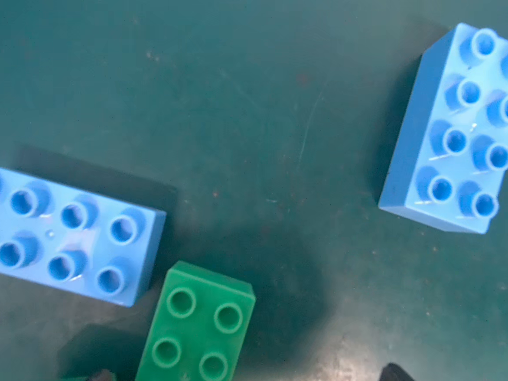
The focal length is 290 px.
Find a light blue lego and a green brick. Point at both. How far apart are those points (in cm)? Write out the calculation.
Light blue lego: pixel (468, 102), depth ≈ 10.2 cm
Green brick: pixel (205, 306), depth ≈ 10.0 cm
Offset across the image ≈ 11.4 cm
Depth offset = 10.2 − 10.0 = 0.2 cm
Straight-line distance = √(offset across the image² + depth offset²) = √(11.4² + 0.2²) = 11.4 cm
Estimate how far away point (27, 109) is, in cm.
11.5
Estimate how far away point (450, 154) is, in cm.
9.8
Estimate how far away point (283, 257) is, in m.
0.12
